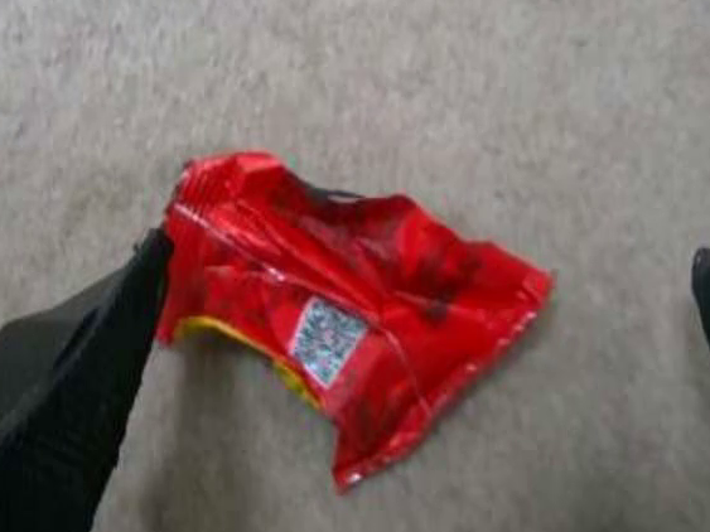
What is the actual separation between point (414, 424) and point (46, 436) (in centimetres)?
6.6

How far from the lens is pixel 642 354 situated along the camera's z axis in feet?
0.448

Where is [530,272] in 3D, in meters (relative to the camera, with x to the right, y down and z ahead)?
(0.037, 0.001, 0.129)

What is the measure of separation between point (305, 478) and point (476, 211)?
0.059m

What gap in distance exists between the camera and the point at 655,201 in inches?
5.70

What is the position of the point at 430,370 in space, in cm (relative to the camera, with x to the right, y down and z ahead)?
(1.5, 1.6, 12.2)

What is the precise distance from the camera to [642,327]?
138 mm

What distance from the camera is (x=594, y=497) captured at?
0.128m

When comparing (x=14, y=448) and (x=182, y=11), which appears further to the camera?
(x=182, y=11)

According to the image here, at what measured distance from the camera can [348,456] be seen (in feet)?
0.401

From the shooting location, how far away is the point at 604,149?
0.148 metres

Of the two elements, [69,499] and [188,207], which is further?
[188,207]

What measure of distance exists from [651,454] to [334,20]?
10.9 cm

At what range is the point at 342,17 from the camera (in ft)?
0.528

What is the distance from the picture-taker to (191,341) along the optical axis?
0.459ft

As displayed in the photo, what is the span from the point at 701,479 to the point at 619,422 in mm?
19

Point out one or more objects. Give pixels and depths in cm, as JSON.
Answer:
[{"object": "red wrapper", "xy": [348, 312], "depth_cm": 12.4}]
